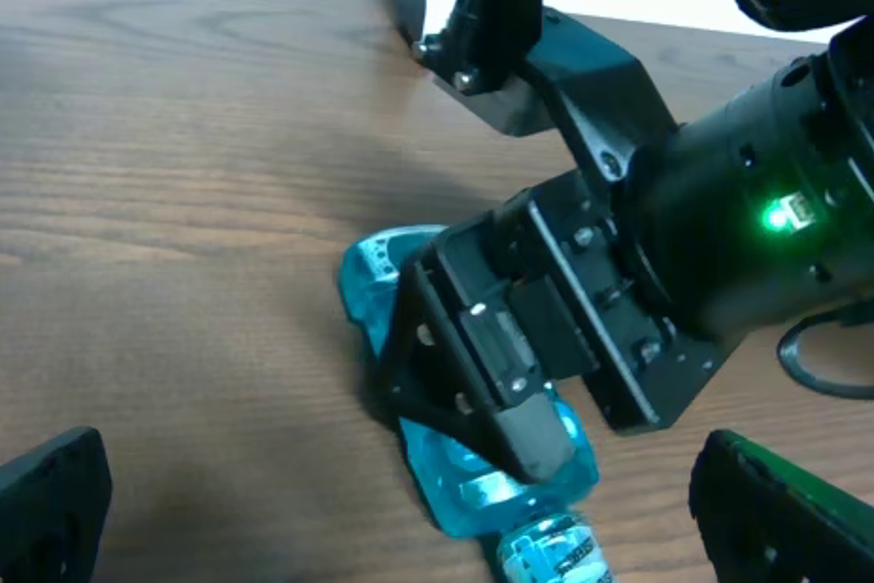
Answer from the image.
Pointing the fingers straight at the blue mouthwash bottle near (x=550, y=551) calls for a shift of 52 mm to the right and 107 mm down.
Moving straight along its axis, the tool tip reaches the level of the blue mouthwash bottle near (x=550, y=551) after 67 mm.
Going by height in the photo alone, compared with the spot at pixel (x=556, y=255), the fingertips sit lower.
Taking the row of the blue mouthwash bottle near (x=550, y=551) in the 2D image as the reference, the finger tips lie above it.
